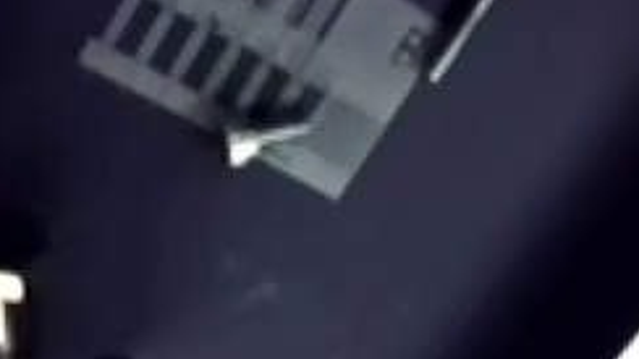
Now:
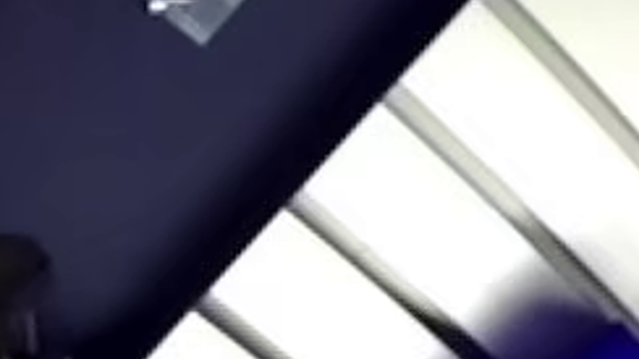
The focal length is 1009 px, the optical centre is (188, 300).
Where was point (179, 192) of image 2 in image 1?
out of view
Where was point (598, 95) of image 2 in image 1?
out of view
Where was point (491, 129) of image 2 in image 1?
out of view
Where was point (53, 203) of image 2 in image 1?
out of view
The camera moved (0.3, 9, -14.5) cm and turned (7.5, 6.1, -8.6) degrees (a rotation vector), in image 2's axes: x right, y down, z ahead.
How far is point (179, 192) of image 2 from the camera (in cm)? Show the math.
Match in image 1: out of view, so can't triangulate
Estimated depth ~ 34.0 cm
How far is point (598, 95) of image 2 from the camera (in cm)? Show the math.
Match in image 1: out of view, so can't triangulate
Estimated depth ~ 34.1 cm
